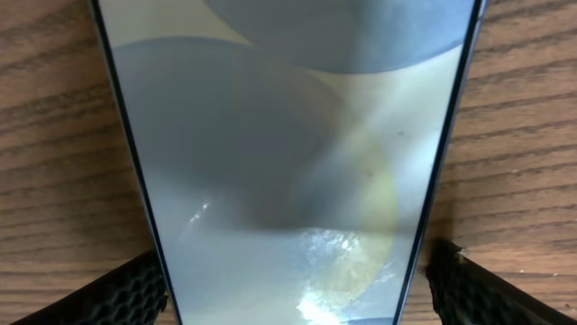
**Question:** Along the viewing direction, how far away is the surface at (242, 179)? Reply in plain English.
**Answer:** Somewhere near 0.073 meters.

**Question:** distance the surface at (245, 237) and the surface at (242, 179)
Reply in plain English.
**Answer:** About 0.019 meters, straight-line.

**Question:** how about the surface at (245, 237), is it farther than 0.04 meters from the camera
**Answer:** yep

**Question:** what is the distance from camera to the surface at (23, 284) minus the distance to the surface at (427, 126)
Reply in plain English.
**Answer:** 0.039 meters more distance.

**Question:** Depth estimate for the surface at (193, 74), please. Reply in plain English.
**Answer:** The camera is 0.062 meters from the surface at (193, 74).

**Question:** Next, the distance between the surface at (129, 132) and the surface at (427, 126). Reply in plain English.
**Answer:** ~0.069 meters

